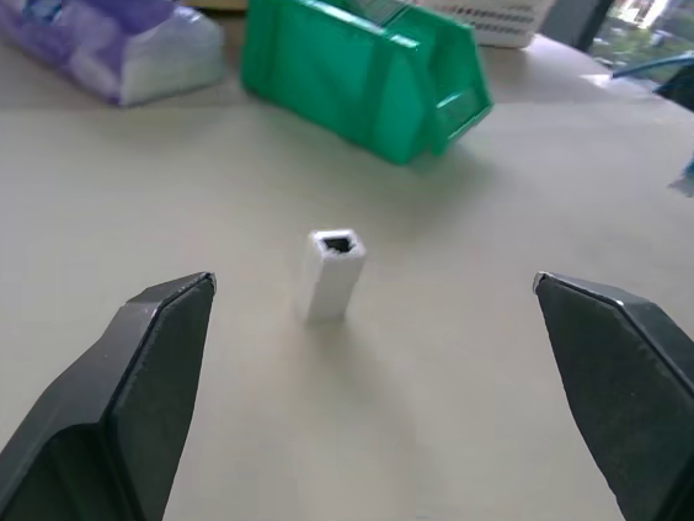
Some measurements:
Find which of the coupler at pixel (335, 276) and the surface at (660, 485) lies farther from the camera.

the coupler at pixel (335, 276)

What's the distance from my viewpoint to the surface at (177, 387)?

roughly 8.0 cm

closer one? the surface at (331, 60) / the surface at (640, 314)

the surface at (640, 314)

